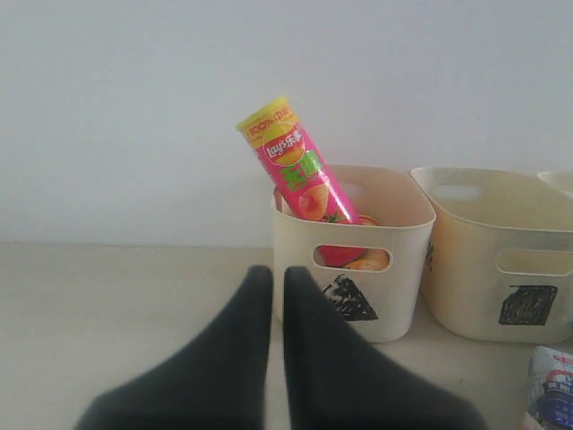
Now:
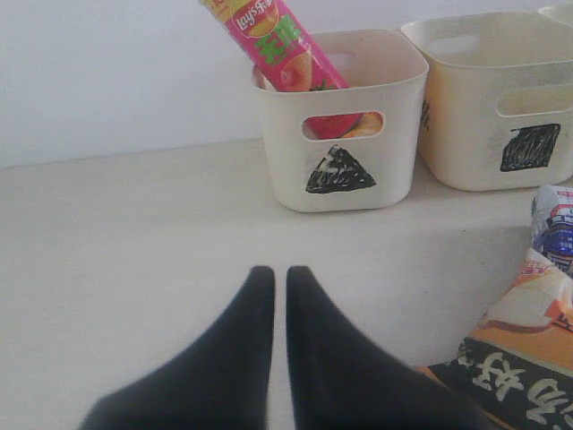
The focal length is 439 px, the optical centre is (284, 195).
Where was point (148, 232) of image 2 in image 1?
[144, 333]
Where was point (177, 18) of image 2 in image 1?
[211, 134]
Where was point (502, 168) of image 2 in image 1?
[501, 321]
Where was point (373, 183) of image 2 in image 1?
[375, 317]
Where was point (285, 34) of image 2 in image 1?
[308, 166]
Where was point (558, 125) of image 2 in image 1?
[555, 288]
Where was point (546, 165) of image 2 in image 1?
[543, 324]
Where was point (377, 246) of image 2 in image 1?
hidden
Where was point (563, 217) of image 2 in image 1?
[559, 384]
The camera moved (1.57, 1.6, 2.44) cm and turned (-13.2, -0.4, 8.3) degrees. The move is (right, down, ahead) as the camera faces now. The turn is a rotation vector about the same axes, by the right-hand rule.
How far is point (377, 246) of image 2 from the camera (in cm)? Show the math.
In image 1: hidden, so can't triangulate
Depth ≈ 42.7 cm
